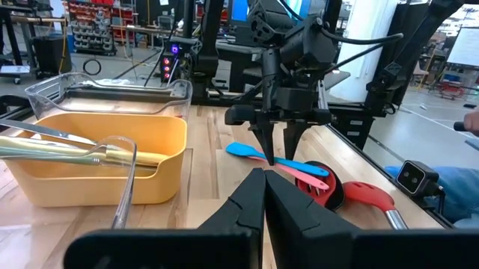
Compared with the jaws, the blue spoon at (x=236, y=149) is further to the left in the image.
Compared with the jaws, the red spatula at (x=361, y=193) is further to the right in the image.
Gripper direction (vertical, image) to get closer to the red spatula at (x=361, y=193): down.
In this shot, the vertical image direction of the red spatula at (x=361, y=193) with respect to the blue spoon at (x=236, y=149) is down.
